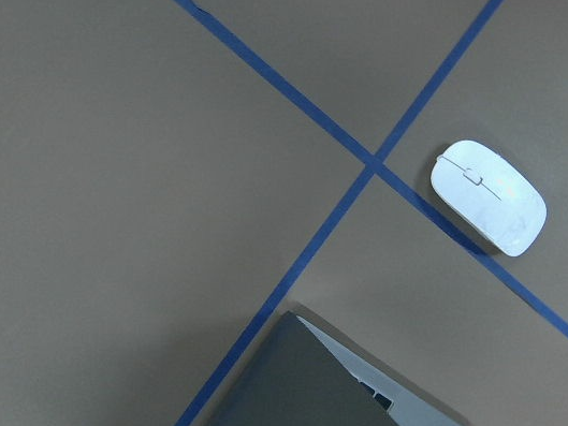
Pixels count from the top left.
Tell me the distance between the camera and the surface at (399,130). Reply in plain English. It's about 40.6 centimetres away.
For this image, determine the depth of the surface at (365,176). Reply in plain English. Roughly 40.2 centimetres.
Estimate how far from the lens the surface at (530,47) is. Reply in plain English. The camera is 42.9 centimetres from the surface at (530,47).
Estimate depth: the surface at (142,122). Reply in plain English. It's 35.5 centimetres away.
